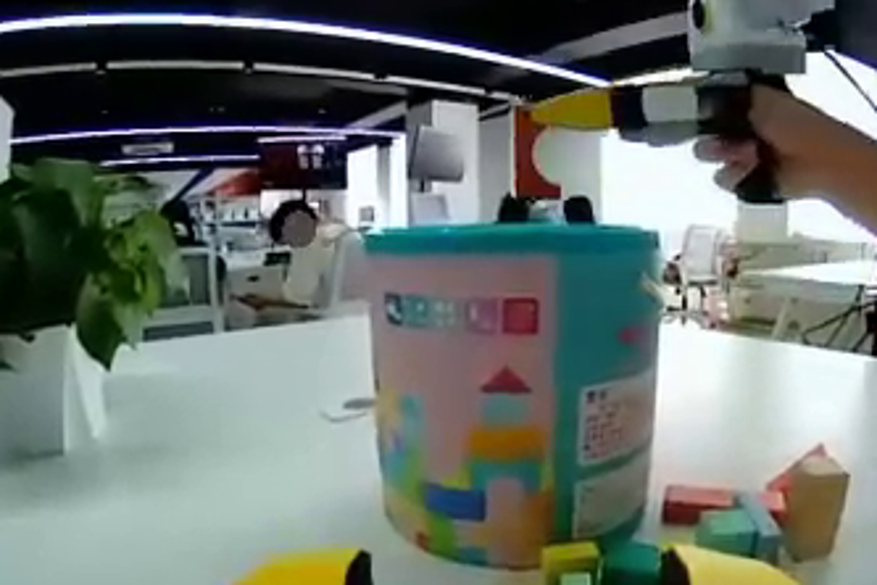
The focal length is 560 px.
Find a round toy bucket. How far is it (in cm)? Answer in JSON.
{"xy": [514, 333], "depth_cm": 29.1}
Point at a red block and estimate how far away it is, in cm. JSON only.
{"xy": [686, 504], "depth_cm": 36.3}
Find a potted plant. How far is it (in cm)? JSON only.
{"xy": [35, 254], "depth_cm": 34.4}
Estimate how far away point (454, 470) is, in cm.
31.2
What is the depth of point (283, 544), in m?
0.333
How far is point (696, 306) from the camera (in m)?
4.550
